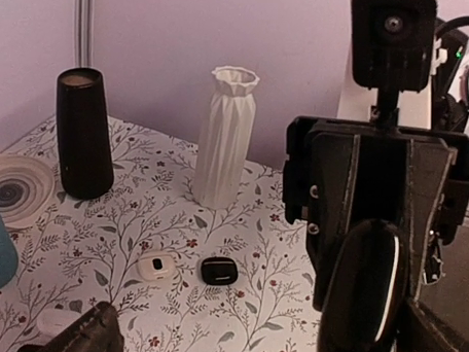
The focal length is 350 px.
Input: sideways offset the case seen at (364, 301) vs gripper
Output: Estimate: 2.8 cm right.
